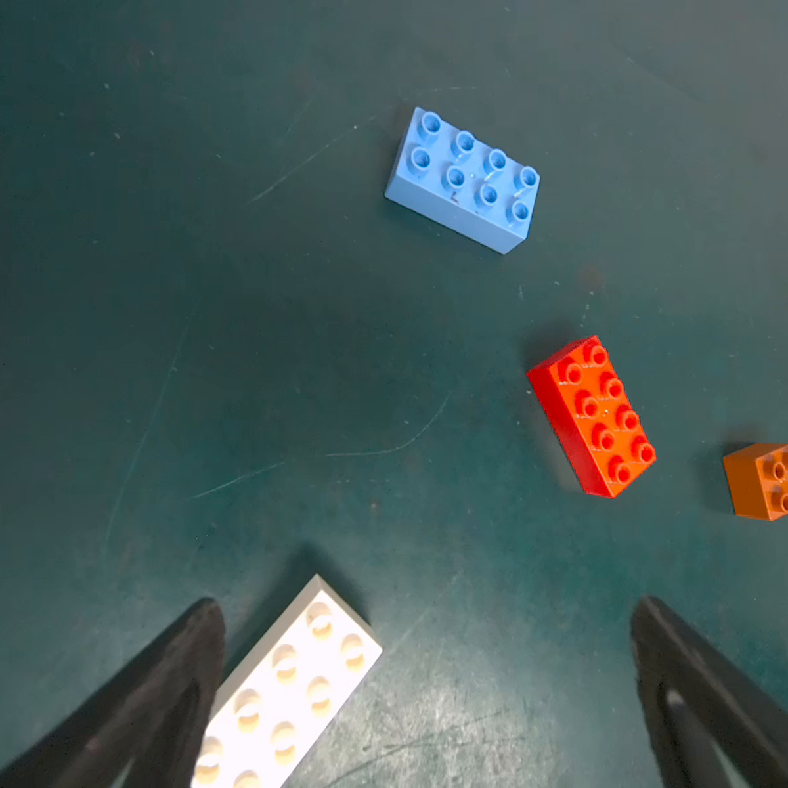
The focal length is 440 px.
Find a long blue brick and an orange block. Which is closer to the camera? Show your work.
Long blue brick: pixel (456, 178), depth ≈ 18.6 cm
Orange block: pixel (763, 469), depth ≈ 22.8 cm
Comparison: 18.6 < 22.8
Closer to the camera: long blue brick
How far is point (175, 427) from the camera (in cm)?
15.6
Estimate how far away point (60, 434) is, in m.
0.145
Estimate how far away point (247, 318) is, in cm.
16.8
